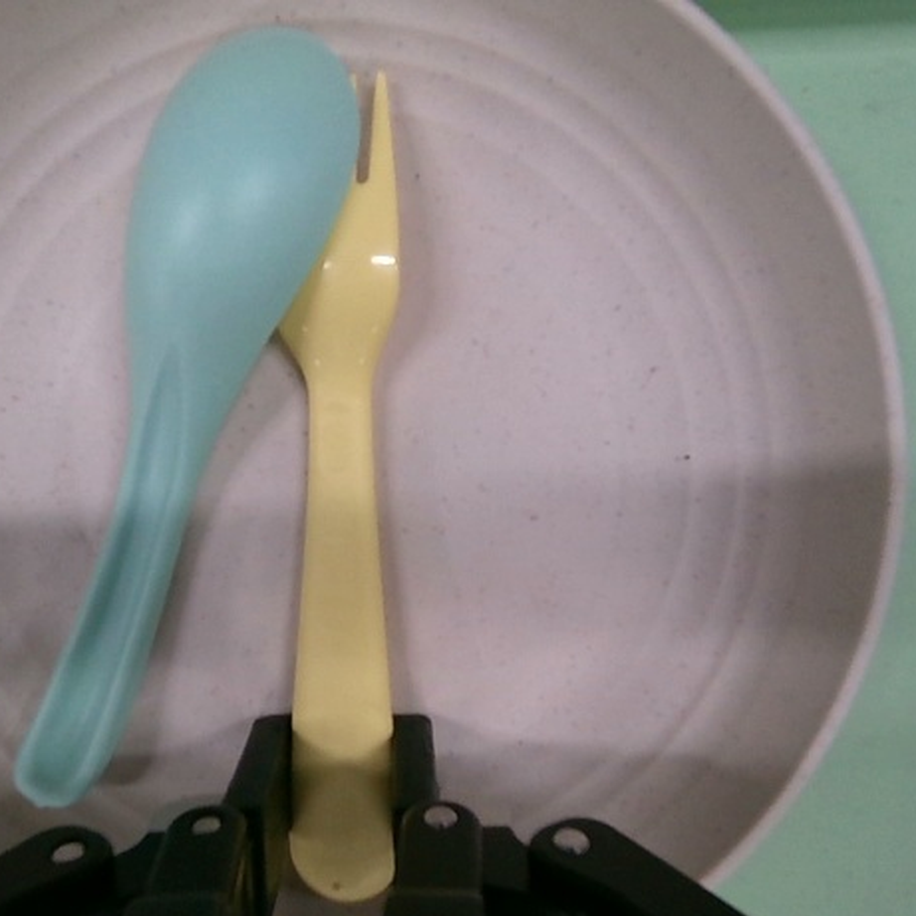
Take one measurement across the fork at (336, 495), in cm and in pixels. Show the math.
Real span ≈ 12.7 cm
Edge pixels: (334, 899), (339, 219)
Apparent span = √((339 − 334)² + (899 − 219)²) = 680 px
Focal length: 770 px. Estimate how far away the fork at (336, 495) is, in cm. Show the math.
Distance = focal length × real span ÷ apparent span = 770 × 12.7 ÷ 680 = 14.4 cm
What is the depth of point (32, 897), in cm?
9.9
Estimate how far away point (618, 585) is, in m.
0.16
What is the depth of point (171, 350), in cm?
14.6
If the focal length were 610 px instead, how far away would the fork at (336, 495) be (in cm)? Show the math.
Distance = focal length × real span ÷ apparent span = 610 × 12.7 ÷ 680 = 11.4 cm
